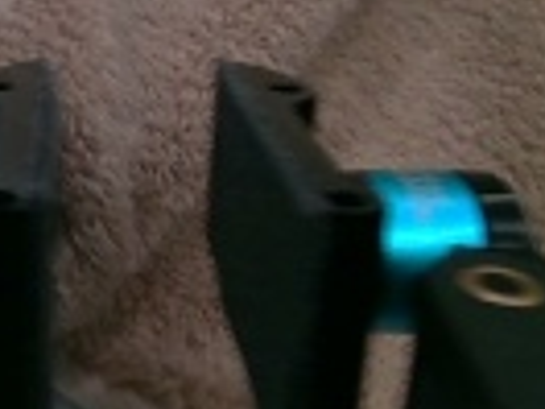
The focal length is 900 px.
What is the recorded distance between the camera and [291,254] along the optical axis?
0.09 meters

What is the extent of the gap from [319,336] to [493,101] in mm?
98

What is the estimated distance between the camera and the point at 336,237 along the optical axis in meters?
0.08

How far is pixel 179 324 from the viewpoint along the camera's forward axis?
4.49 inches

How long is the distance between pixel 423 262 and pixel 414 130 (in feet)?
0.25

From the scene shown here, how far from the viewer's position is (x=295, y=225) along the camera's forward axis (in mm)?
83

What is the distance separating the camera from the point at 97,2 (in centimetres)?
12.5

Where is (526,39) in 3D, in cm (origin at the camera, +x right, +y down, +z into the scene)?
(4.5, -3.1, 17.9)

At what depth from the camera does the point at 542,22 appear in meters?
0.18

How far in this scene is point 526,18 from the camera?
0.596 feet

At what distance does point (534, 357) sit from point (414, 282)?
15mm

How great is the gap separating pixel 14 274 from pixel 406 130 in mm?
96

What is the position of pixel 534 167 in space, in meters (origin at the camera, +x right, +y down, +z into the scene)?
(0.041, -0.007, 0.160)

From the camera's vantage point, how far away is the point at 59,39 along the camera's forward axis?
0.12m

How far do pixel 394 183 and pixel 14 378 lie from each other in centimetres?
3.9

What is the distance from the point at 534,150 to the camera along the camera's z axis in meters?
0.16

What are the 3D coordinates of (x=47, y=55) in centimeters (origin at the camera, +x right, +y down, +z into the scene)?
(-3.0, -2.0, 11.6)

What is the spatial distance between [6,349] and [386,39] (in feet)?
0.37
